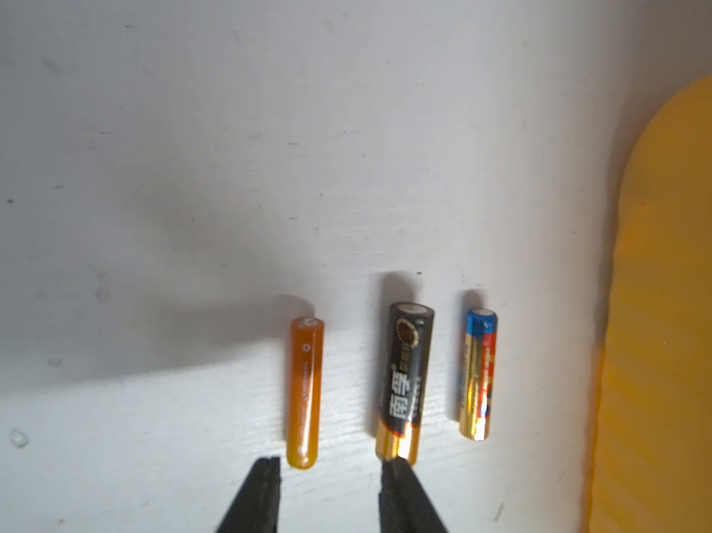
Should the hand be moved left or right to match up with the black battery at pixel (x=406, y=381)? Reply in plain English. Right, I think.
For the orange battery at pixel (x=304, y=393), what's the left/right correction for the gripper? Reply in plain English. Approximately 0.4 in left.
Checking alignment with the blue-gold battery at pixel (x=479, y=374): does the arm go left or right? Reply in plain English. I'd say right.
What's the forward offset of the black battery at pixel (x=406, y=381) from the fingertips along the tool axis? Reply in plain English. 1.1 in forward.
Robot, how far forward along the approach axis is the blue-gold battery at pixel (x=479, y=374) from your fingertips? Reply in plain English. 1.5 in ahead.
